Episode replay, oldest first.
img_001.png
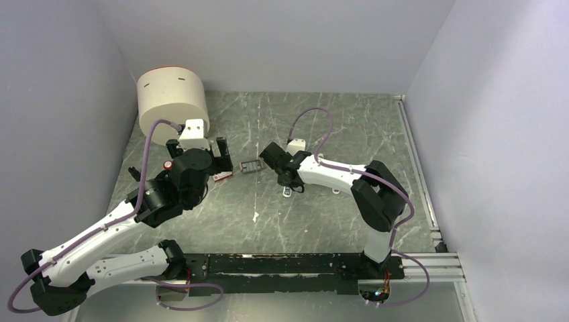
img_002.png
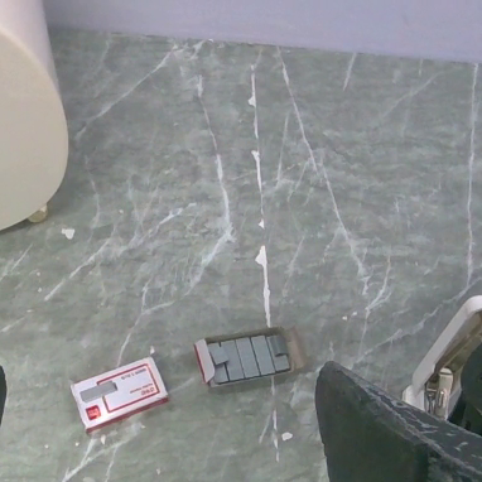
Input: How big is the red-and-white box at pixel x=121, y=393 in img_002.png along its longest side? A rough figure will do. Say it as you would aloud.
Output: Seven centimetres
